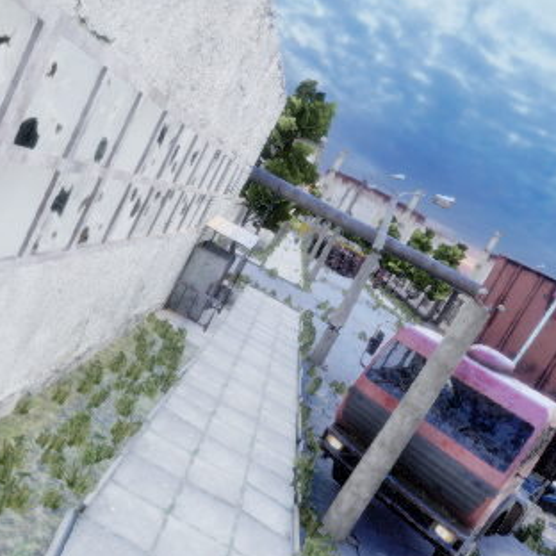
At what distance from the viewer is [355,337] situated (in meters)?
31.6

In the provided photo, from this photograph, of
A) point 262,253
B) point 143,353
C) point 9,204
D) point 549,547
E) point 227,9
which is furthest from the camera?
point 262,253

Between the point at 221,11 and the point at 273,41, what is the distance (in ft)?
16.7

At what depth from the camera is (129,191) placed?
8540 mm

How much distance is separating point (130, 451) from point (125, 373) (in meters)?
2.71

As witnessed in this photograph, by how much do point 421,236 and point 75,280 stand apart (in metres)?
69.6

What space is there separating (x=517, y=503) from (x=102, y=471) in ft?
28.6

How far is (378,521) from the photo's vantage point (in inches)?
455

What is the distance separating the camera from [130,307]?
12.9m

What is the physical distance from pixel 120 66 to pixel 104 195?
16432 millimetres

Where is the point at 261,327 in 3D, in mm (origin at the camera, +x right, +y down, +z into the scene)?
(-760, 1909, 22269)

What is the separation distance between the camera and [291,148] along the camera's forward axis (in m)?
28.0

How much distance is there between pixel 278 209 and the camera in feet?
84.2

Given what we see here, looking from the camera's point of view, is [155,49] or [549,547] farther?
[549,547]

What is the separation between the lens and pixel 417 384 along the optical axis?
930 cm

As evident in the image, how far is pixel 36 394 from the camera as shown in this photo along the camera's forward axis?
9.12 metres

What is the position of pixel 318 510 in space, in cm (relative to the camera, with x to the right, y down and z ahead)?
(63, 392, 970)

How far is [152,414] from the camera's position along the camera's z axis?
10343mm

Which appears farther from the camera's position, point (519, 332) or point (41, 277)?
point (519, 332)

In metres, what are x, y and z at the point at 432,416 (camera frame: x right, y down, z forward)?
(2.59, 2.37, 10.05)

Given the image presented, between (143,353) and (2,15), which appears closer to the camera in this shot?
(143,353)

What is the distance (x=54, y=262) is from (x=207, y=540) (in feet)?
14.5

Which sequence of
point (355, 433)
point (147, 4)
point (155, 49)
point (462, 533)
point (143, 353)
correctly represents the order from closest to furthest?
1. point (147, 4)
2. point (155, 49)
3. point (462, 533)
4. point (355, 433)
5. point (143, 353)
